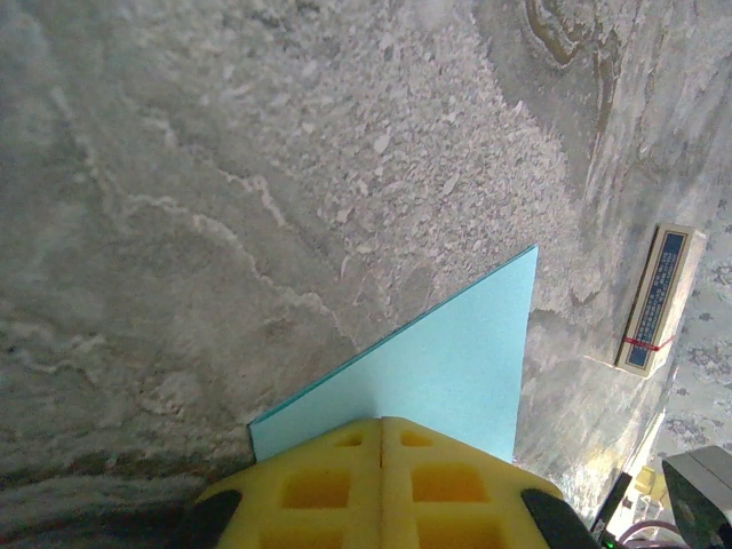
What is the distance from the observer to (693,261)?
0.264 meters

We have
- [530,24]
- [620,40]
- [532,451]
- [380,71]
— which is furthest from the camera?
[532,451]

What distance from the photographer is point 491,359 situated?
130mm

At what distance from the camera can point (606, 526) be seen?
1.364ft

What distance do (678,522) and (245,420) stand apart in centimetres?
21.9

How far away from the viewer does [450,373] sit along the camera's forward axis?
113 millimetres

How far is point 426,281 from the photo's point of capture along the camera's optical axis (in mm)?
94

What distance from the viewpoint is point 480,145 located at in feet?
0.315

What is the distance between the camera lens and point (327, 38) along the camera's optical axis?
0.061m

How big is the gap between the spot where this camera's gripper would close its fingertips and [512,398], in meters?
0.075

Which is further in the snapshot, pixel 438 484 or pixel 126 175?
pixel 438 484

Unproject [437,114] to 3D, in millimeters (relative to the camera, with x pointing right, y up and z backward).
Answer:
(12, 30, -83)

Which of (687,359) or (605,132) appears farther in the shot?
(687,359)

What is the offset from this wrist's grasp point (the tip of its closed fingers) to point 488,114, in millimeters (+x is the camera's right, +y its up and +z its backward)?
(24, 69, -2)

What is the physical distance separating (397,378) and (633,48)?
140 millimetres

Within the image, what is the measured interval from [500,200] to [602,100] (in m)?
0.065

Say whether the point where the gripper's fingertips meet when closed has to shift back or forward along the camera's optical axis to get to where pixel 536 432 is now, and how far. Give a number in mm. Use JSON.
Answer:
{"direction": "forward", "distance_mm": 92}

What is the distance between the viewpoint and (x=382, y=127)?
73mm

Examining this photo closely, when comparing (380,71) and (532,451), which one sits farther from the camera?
(532,451)

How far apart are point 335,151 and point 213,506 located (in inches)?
2.08

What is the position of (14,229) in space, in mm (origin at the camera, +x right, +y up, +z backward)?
(-33, 4, -41)

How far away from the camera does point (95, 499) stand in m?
0.054

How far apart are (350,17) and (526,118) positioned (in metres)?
0.061

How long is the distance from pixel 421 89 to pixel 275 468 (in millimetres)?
67

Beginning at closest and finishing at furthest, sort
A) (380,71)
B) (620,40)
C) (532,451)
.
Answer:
1. (380,71)
2. (620,40)
3. (532,451)

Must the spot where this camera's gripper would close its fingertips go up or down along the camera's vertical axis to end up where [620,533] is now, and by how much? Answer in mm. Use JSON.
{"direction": "down", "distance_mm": 243}

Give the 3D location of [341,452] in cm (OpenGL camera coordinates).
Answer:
(-0.5, -3.0, -7.5)
